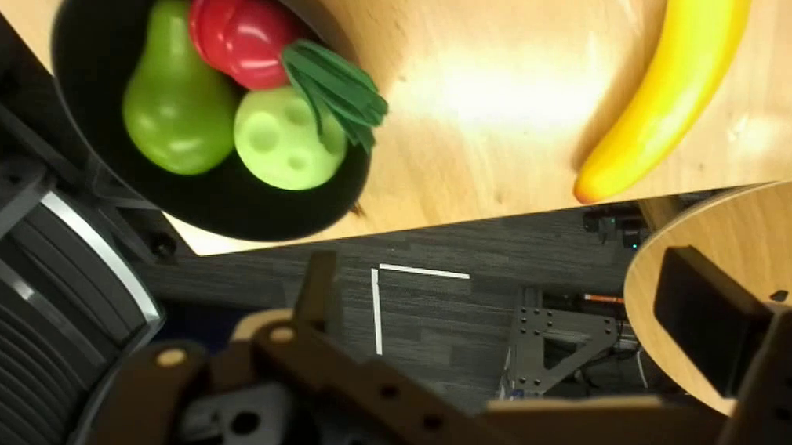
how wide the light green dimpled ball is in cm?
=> 6.1 cm
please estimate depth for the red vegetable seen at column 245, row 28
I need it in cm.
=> 27.6 cm
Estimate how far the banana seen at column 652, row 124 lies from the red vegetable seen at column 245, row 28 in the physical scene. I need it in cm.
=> 21.2 cm
